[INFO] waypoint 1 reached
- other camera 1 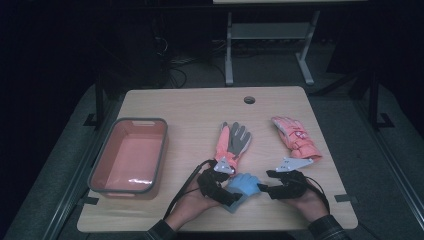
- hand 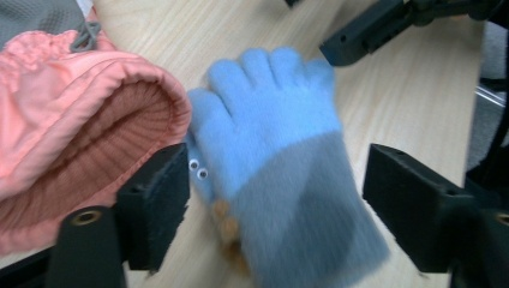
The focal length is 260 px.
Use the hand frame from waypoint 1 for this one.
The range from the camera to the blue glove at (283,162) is 12.0 centimeters.
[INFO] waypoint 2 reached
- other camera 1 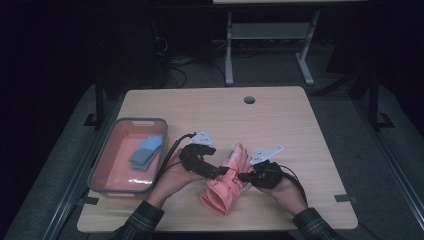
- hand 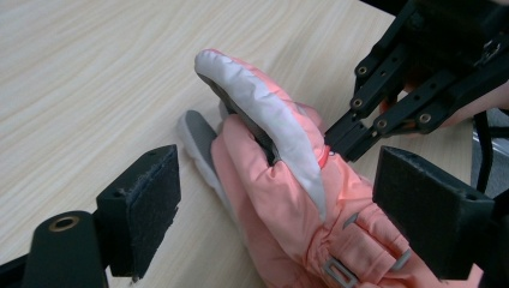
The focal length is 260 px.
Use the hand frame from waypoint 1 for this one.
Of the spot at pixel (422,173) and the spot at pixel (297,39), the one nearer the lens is the spot at pixel (422,173).
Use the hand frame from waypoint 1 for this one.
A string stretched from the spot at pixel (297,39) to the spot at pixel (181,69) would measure 8.6 centimeters.
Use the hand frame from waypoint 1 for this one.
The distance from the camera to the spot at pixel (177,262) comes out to 12.2 centimeters.
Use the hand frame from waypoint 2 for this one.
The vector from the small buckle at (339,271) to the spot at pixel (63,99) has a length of 24.9 centimeters.
